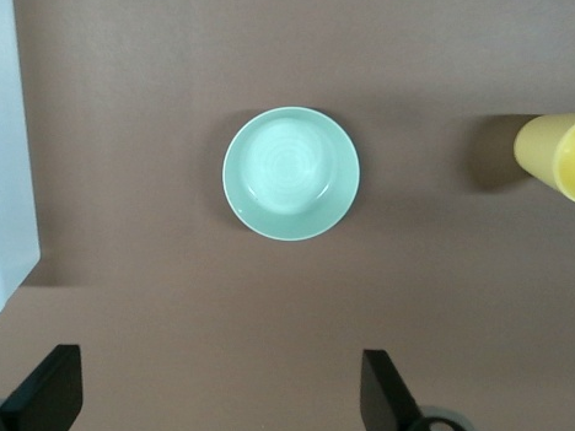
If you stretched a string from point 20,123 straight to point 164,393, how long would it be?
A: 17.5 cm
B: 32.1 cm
B: 32.1 cm

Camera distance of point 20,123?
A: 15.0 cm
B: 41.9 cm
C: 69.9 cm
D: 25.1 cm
B: 41.9 cm

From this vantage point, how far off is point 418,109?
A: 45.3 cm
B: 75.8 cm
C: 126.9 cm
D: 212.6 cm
A: 45.3 cm

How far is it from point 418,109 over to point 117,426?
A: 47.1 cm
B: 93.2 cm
A: 47.1 cm

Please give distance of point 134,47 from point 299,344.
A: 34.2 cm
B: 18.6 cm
A: 34.2 cm

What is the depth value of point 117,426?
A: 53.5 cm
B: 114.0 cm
A: 53.5 cm

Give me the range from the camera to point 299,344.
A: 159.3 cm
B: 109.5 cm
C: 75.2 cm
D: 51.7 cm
D: 51.7 cm

